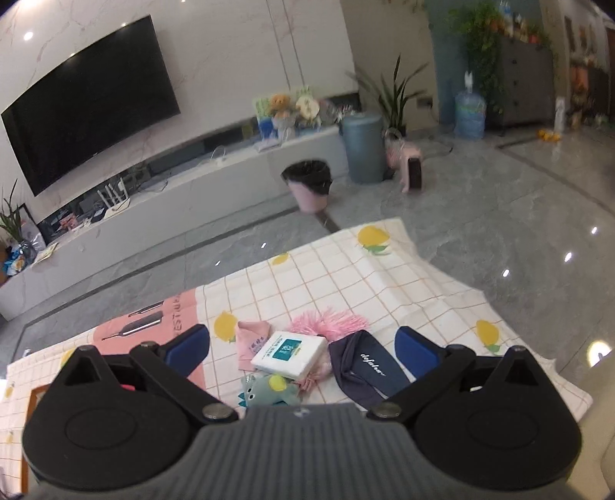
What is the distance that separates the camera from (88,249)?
4.894 ft

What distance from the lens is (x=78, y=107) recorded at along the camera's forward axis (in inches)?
44.83

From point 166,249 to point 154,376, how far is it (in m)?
1.713

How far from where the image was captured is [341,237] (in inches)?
24.52

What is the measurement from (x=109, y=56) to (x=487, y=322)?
2.008m

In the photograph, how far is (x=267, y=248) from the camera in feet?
4.507

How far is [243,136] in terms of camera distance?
5.780ft

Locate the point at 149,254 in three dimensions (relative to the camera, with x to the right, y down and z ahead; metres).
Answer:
(-0.944, -0.024, 1.597)

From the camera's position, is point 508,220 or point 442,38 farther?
point 442,38

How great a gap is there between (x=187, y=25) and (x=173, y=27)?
0.088 meters

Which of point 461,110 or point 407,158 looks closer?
point 407,158

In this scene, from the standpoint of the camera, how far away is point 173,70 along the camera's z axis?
1.328 metres

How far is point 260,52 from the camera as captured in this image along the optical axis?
4.711ft

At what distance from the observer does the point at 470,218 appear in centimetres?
122.5

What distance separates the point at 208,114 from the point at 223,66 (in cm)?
32.4

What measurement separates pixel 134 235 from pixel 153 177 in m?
0.412

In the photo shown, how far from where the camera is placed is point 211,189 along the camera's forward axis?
160.4cm

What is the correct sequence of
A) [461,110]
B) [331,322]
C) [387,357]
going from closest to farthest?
[387,357]
[331,322]
[461,110]

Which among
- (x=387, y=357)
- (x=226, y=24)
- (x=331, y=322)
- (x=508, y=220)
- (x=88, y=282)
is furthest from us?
(x=88, y=282)

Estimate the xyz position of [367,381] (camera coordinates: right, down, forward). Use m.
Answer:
(0.088, 0.167, 0.359)

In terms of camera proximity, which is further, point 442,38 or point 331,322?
point 442,38

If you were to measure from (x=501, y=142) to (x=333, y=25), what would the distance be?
1.639m

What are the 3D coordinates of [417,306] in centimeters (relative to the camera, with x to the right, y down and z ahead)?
(18.1, 7.7, 42.6)
